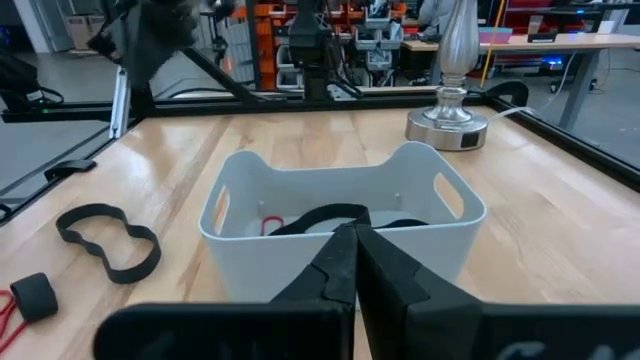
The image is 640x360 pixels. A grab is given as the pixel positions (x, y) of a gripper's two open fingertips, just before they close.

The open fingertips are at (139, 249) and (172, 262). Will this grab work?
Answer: Yes

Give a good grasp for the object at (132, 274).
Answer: [[75, 258], [144, 221]]

